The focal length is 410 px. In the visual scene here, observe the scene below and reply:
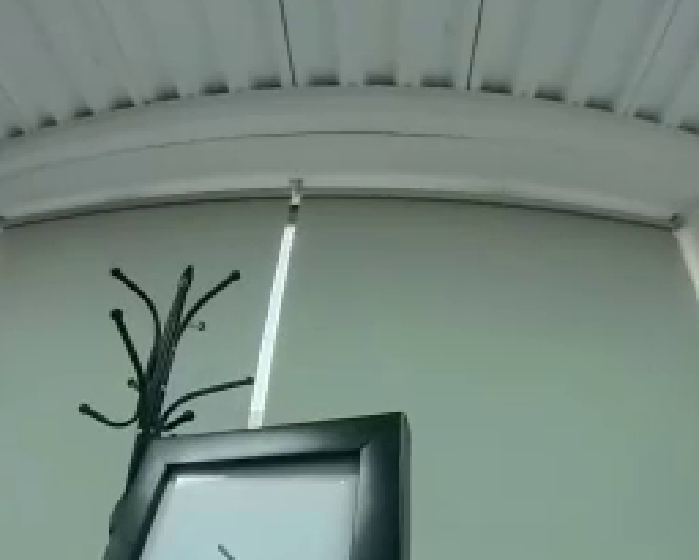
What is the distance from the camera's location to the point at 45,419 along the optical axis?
133.4 centimetres

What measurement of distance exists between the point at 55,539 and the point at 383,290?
4.808 ft

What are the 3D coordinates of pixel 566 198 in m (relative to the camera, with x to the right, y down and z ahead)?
(0.910, -0.388, 1.686)

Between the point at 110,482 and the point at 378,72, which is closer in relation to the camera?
the point at 110,482

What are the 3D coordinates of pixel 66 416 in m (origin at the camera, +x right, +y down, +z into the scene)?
(-1.074, 0.446, 1.331)

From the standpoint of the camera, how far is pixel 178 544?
0.367 ft

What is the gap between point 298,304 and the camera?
1.511m

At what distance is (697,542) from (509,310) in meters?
1.030

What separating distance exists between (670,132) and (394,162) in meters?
1.260

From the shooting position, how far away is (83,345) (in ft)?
4.967

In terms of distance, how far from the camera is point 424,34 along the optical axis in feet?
5.199

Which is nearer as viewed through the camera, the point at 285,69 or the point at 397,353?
the point at 397,353

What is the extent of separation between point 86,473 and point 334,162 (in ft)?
5.026

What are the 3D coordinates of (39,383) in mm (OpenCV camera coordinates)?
(-1262, 340, 1431)

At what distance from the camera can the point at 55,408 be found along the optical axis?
135.8 centimetres

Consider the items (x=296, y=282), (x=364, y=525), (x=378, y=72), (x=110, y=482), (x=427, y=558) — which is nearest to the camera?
(x=364, y=525)

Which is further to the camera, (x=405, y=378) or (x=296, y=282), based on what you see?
(x=296, y=282)

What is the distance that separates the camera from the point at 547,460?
1.089m

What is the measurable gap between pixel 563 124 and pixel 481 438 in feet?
4.359

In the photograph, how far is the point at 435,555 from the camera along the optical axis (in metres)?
0.952

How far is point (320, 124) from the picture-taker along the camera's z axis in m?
1.757

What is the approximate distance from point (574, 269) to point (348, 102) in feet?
3.708

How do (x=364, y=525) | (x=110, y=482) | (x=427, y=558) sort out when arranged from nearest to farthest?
(x=364, y=525) → (x=427, y=558) → (x=110, y=482)
